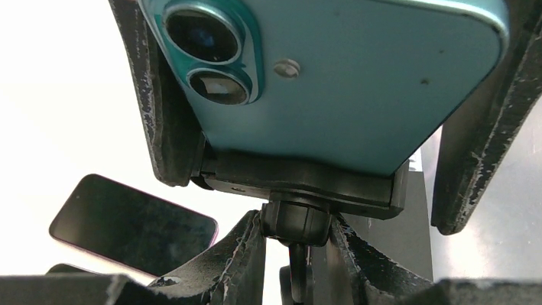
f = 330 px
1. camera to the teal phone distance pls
7.2 centimeters
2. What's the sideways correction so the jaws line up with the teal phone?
right by 0.7 centimeters
